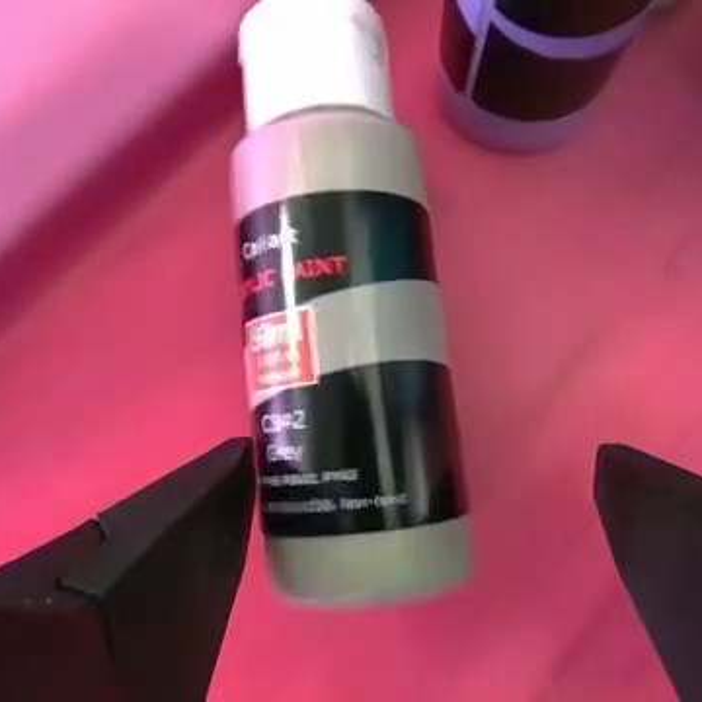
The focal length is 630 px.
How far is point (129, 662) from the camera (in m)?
0.065
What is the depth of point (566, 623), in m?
0.118
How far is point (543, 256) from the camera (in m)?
0.127
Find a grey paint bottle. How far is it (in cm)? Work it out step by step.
Pixel: (346, 342)
Edges: (243, 310), (437, 290)
Size in the image = sqrt((437 - 243)^2 + (310 - 290)^2) = 195 px
True size: about 3.2 cm
Depth = focal length * true size / size in the image = 630 * 3.2 / 195 = 10.3 cm
